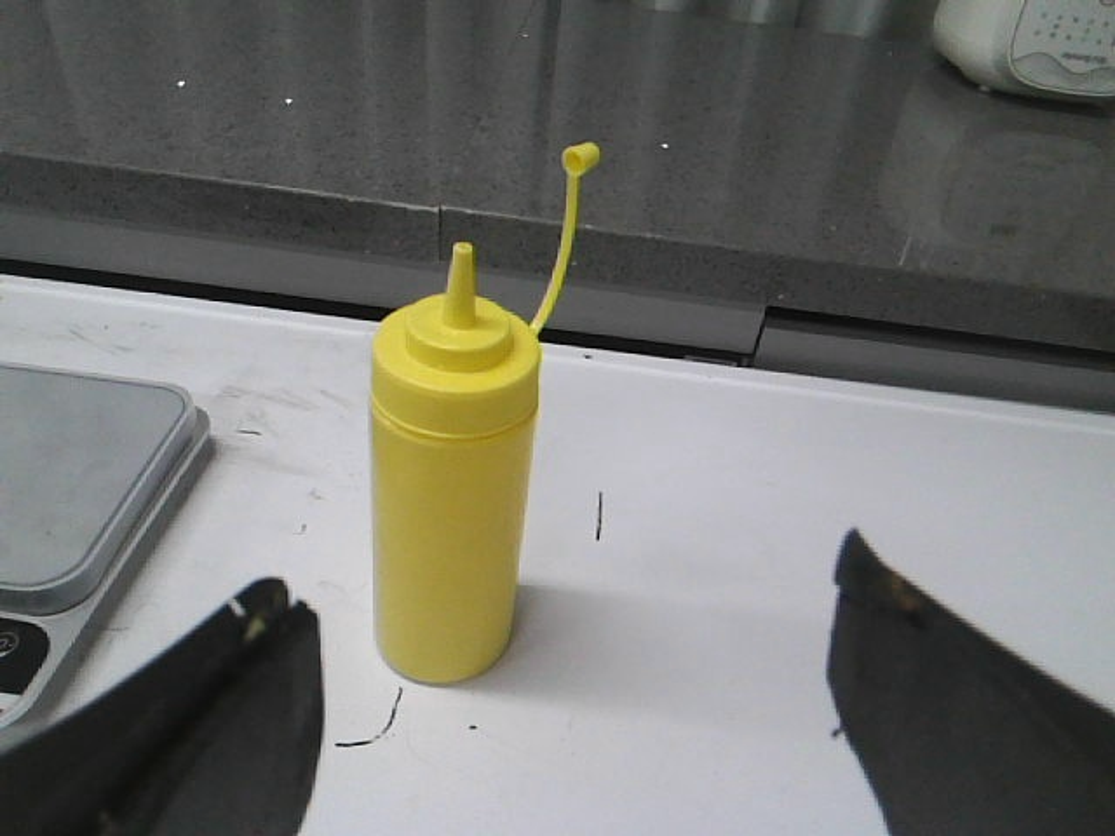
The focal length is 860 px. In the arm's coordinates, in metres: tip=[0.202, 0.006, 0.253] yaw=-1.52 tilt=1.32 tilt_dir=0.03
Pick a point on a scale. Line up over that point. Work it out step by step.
Scale: at (101, 453)
Where the gripper would land: below the image
Error right in the image ≈ -0.214 m
Error up in the image ≈ 0.254 m
Image right, in the arm's axes = (cos(yaw), sin(yaw)) = (cos(-1.52), sin(-1.52)) = (0.051, -0.999)
Image up, in the arm's axes = (-sin(yaw), cos(yaw)) = (0.999, 0.051)
Move = error right × image right + error up × image up = -0.214 × (0.051, -0.999) + 0.254 × (0.999, 0.051) = (0.243, 0.227) m
Goal = tip + move = (0.202, 0.006) + (0.243, 0.227) = (0.445, 0.233) m
Length of the move = √(0.243² + 0.227²) = 0.333 m
Lined up before moving (within 0.02 m)? 0.333 ≥ 0.02, so no
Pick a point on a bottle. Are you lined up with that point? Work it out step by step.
Bottle: at (455, 357)
Where the gripper would land: below the image
Error right in the image ≈ -0.033 m
Error up in the image ≈ 0.167 m
Image right, in the arm's axes = (cos(yaw), sin(yaw)) = (cos(-1.52), sin(-1.52)) = (0.051, -0.999)
Image up, in the arm's axes = (-sin(yaw), cos(yaw)) = (0.999, 0.051)
Move = error right × image right + error up × image up = -0.033 × (0.051, -0.999) + 0.167 × (0.999, 0.051) = (0.165, 0.041) m
Goal = tip + move = (0.202, 0.006) + (0.165, 0.041) = (0.367, 0.047) m
Length of the move = √(0.165² + 0.041²) = 0.170 m
Lined up (within 0.02 m)? 0.170 ≥ 0.02, so no
